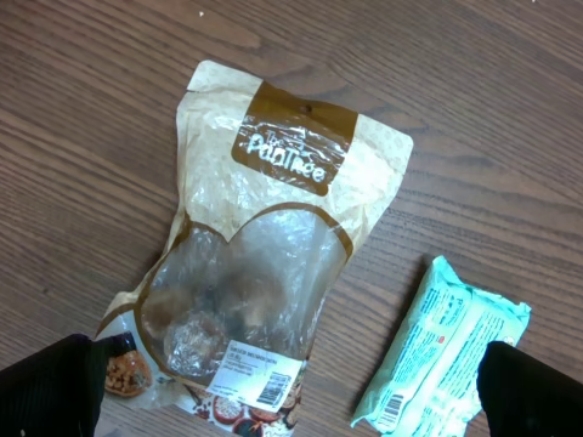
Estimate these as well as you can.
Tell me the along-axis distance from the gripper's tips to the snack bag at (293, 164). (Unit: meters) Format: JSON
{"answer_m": 0.172}
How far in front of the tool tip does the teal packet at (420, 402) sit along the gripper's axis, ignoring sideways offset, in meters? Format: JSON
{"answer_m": 0.111}
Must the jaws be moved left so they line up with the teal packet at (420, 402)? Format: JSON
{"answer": false}
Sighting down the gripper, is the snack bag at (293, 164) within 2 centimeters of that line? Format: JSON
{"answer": true}
